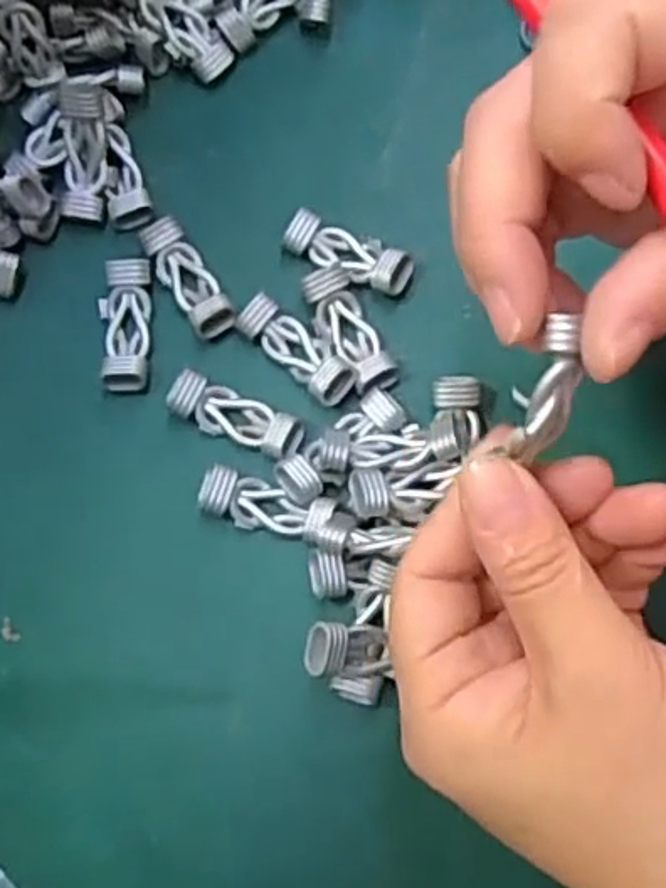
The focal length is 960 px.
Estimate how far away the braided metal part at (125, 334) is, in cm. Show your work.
Opposite edges: (124, 258), (128, 394)
Actual span ≈ 4.5 cm
Apparent span = sqrt((128 - 124)^2 + (394 - 258)^2) = 136 px
Distance from the camera = focal length * actual span / apparent span = 960 * 4.5 / 136 = 31.8 cm
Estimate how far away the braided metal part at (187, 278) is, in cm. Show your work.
Opposite edges: (147, 224), (224, 334)
Actual span ≈ 4.5 cm
Apparent span = sqrt((224 - 147)^2 + (334 - 224)^2) = 134 px
Distance from the camera = focal length * actual span / apparent span = 960 * 4.5 / 134 = 32.2 cm
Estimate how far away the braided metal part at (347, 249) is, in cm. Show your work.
Opposite edges: (286, 227), (411, 281)
Actual span ≈ 4.6 cm
Apparent span = sqrt((411 - 286)^2 + (281 - 227)^2) = 136 px
Distance from the camera = focal length * actual span / apparent span = 960 * 4.6 / 136 = 32.5 cm
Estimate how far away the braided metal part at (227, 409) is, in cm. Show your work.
Opposite edges: (170, 388), (302, 447)
Actual span ≈ 4.7 cm
Apparent span = sqrt((302 - 170)^2 + (447 - 388)^2) = 145 px
Distance from the camera = focal length * actual span / apparent span = 960 * 4.7 / 145 = 31.1 cm
